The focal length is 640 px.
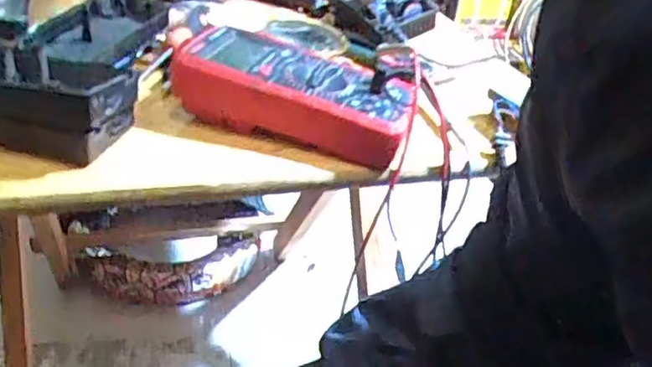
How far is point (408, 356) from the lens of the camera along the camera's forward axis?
16.68 inches

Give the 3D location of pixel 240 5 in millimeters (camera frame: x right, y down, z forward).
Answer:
(-101, -210, 750)

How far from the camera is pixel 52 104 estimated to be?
40.2 centimetres

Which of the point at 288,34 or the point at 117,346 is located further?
the point at 117,346

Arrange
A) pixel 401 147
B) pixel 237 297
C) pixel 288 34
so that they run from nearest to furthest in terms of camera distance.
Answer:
1. pixel 401 147
2. pixel 288 34
3. pixel 237 297

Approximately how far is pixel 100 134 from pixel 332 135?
16.2cm

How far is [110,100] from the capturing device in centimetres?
42.3

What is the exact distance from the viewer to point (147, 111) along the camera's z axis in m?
0.503

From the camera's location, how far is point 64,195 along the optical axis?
0.404 m

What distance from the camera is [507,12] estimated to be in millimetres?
1852

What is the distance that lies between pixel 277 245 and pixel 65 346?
40.7 cm

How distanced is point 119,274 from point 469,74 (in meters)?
0.672

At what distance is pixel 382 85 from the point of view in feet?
1.604

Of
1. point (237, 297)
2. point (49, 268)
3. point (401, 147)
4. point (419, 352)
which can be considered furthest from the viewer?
point (237, 297)

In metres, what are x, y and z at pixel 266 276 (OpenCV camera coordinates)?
(-0.116, 0.179, 1.230)

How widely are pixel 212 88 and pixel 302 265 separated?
2.586 feet

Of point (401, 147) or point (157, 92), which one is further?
point (157, 92)

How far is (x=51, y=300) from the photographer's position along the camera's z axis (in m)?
0.999

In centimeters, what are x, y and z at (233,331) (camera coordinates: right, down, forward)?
(-15.4, 24.7, 106.1)

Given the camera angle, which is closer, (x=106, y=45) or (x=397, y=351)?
(x=397, y=351)

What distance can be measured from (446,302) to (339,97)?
0.543ft

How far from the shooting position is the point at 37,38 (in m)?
0.511

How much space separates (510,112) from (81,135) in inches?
12.80
